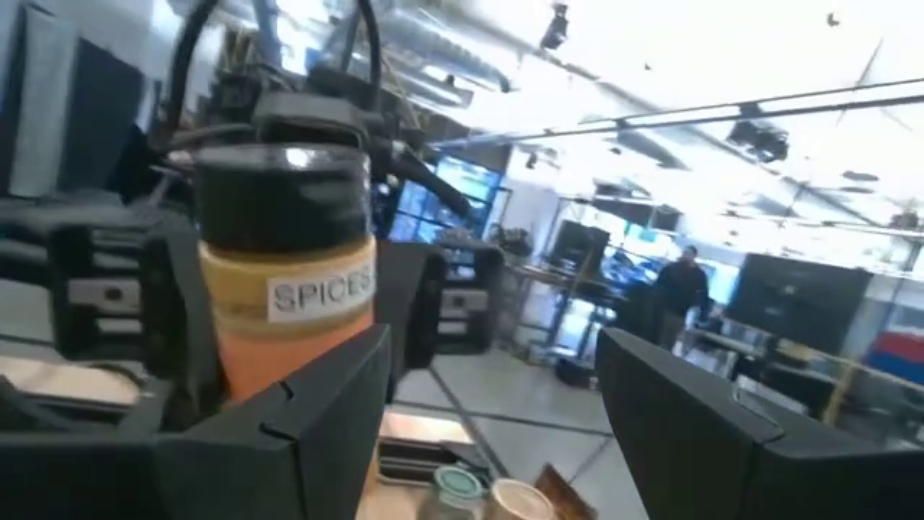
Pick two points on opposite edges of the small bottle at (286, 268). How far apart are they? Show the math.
Physical size ≈ 4.3 cm
Endpoints: (204, 275), (375, 262)
Size in the image = √((375 - 204)² + (275 - 262)²) = 171 px
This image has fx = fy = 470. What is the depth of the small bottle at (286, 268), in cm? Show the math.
Depth = focal length · physical size / size in the image = 470 · 4.3 / 171 = 11.8 cm
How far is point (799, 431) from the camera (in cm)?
6.0
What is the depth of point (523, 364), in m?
4.53
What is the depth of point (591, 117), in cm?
491.6
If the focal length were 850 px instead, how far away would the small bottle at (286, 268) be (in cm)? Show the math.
Depth = focal length · physical size / size in the image = 850 · 4.3 / 171 = 21.4 cm
